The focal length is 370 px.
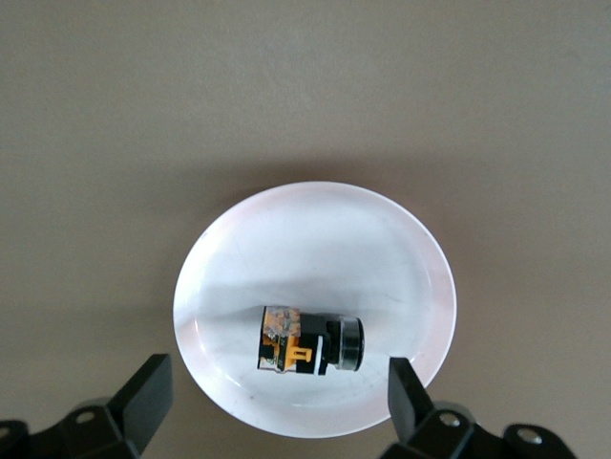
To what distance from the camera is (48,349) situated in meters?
0.262

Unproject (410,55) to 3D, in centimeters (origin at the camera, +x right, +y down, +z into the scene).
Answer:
(6.2, -10.5, 22.1)

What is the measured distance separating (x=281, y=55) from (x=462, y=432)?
0.207 m

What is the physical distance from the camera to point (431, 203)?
244 mm

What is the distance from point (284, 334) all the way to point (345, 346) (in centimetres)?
4.0

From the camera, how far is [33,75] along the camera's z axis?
0.217 metres

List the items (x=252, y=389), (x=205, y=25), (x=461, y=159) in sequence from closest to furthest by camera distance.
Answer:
(x=205, y=25) → (x=461, y=159) → (x=252, y=389)

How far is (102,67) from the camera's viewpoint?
0.713ft

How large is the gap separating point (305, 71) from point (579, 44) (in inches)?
6.60

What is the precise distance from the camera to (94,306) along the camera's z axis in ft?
0.837

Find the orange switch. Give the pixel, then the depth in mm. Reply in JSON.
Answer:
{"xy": [310, 342], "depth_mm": 226}

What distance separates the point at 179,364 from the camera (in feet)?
0.882

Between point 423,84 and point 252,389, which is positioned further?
point 252,389

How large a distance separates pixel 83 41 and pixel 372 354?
273 mm

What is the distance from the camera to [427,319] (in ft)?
0.837

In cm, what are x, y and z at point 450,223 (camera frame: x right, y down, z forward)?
(9.6, -0.5, 24.8)

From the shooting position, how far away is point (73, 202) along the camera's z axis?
237mm

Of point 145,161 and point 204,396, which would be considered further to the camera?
point 204,396
